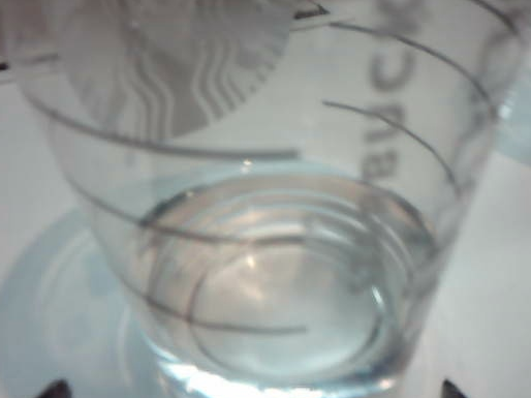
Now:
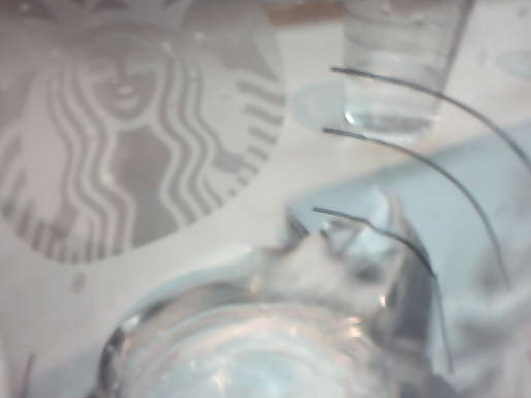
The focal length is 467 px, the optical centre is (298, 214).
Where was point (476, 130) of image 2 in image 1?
out of view
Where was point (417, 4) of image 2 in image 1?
out of view
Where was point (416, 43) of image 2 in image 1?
out of view
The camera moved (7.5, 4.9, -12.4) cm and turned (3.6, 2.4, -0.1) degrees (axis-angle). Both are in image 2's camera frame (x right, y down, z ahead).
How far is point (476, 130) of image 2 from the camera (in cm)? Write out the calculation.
In image 1: out of view, so can't triangulate
Depth ≈ 33.6 cm
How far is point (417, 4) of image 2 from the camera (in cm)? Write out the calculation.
In image 1: out of view, so can't triangulate
Depth ≈ 25.0 cm
